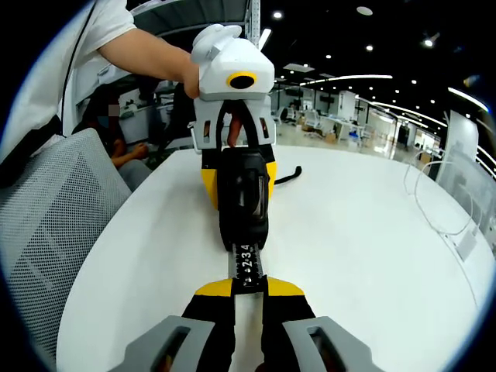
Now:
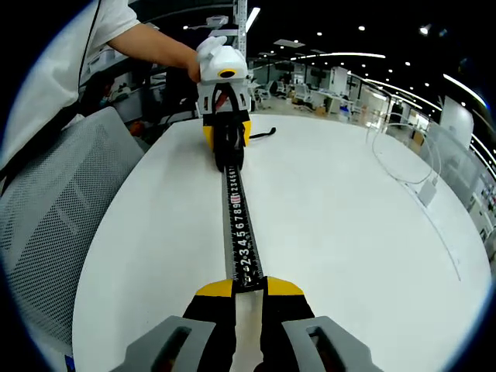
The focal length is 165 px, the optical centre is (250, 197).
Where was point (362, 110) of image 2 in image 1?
[371, 135]
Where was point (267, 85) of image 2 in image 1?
[278, 111]
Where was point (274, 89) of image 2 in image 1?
[284, 115]
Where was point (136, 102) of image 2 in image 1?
[142, 122]
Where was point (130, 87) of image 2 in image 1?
[137, 105]
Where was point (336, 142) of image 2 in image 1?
[372, 184]
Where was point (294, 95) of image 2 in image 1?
[304, 122]
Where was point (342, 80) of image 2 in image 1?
[350, 104]
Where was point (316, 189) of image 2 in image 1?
[370, 275]
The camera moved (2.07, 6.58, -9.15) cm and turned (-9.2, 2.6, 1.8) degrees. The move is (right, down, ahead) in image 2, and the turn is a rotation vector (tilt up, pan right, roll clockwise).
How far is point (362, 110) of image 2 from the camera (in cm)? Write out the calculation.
Same point in image 1: (371, 135)
Lens distortion: too large to triangulate
Estimated depth ≈ 363.2 cm
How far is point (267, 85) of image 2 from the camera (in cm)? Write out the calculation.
Same point in image 1: (278, 111)
Lens distortion: too large to triangulate
Estimated depth ≈ 414.4 cm
